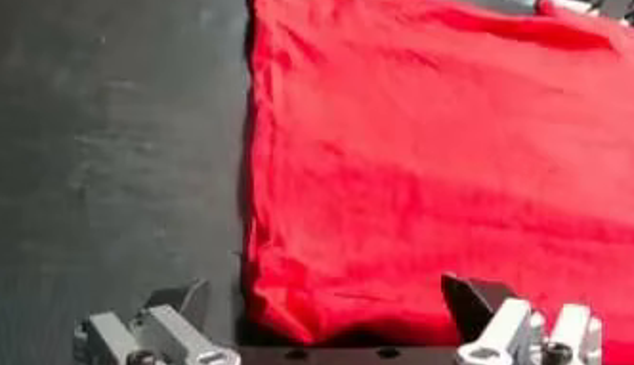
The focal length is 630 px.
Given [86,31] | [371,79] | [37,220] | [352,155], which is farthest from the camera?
[371,79]

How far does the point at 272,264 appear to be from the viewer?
0.25 m

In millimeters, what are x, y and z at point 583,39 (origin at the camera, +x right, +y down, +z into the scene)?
(246, -133, 575)

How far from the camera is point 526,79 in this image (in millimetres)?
475

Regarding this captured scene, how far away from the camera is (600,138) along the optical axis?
16.95 inches

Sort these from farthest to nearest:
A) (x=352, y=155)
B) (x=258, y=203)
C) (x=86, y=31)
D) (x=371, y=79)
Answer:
(x=371, y=79), (x=86, y=31), (x=352, y=155), (x=258, y=203)

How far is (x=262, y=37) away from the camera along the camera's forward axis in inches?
16.59

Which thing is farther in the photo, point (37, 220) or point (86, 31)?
point (86, 31)

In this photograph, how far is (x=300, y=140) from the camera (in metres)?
0.33

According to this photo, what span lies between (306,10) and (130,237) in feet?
0.91

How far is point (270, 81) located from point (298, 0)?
0.451ft

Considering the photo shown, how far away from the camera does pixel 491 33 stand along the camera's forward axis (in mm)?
533

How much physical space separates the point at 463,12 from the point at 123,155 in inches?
13.66

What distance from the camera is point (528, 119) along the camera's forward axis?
423 millimetres

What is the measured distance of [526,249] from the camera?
0.998ft

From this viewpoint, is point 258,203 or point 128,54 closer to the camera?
point 258,203

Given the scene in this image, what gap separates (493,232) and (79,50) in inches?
9.73

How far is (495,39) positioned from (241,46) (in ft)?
0.77

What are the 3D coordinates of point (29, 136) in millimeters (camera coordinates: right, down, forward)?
(-131, -21, 282)

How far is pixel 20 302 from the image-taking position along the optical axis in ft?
0.70

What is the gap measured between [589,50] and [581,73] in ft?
0.23

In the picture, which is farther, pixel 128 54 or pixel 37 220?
pixel 128 54

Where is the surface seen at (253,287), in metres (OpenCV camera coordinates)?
(-0.025, 0.040, 0.244)
